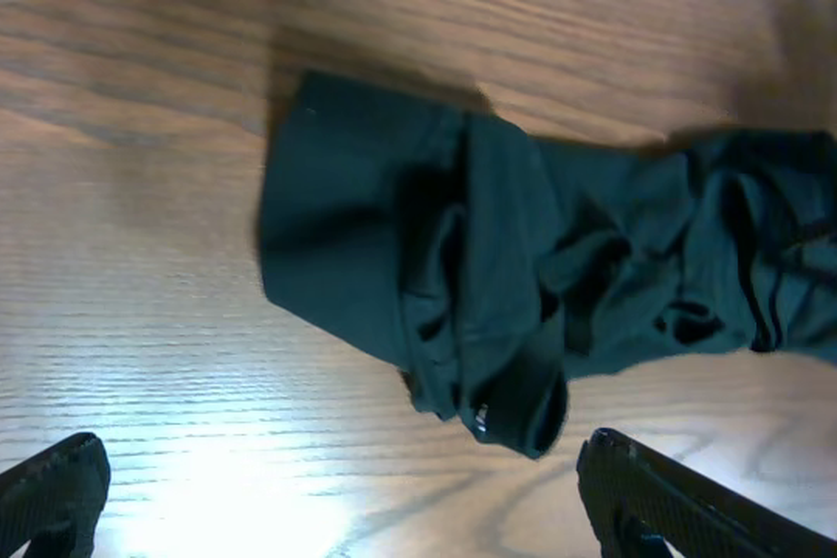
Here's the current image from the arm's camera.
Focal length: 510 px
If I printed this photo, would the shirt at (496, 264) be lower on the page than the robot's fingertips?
No.
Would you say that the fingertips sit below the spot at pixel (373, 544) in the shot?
No.
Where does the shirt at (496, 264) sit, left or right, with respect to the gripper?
Right, as far as I can tell.
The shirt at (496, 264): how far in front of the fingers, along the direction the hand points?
127mm.
